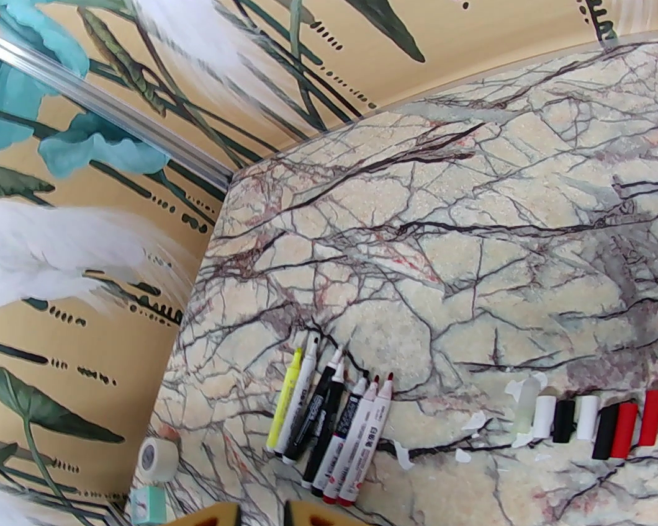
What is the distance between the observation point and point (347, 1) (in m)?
0.440

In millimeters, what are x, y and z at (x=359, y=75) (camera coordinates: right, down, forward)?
(52, -268, 557)

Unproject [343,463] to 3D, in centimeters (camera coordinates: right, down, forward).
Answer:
(1.8, 18.1, 35.0)

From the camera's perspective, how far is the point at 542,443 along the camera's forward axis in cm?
25.8

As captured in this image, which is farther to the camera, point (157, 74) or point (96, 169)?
point (96, 169)

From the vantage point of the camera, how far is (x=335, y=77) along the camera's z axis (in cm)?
57.0

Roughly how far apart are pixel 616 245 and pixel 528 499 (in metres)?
0.209

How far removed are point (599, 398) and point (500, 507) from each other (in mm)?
109

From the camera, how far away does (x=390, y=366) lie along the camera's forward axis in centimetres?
38.6

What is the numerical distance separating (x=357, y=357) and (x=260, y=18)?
44.8cm

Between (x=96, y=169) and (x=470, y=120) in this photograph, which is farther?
(x=96, y=169)

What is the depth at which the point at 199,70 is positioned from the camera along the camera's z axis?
600 millimetres

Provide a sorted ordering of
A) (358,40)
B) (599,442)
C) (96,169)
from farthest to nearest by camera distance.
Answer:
(96,169) > (358,40) > (599,442)

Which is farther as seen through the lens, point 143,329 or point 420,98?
point 143,329

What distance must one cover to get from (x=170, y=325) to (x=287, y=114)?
1.497 feet

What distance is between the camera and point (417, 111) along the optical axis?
521mm

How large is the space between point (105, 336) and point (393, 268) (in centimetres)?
53.9

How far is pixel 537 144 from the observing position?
0.373m

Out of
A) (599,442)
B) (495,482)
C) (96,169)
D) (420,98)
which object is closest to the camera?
(599,442)

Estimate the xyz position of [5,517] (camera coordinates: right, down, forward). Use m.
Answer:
(-0.564, 0.466, 0.461)

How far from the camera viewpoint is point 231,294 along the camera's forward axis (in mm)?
630

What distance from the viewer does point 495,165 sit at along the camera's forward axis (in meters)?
0.402

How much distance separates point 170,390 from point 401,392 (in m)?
0.431
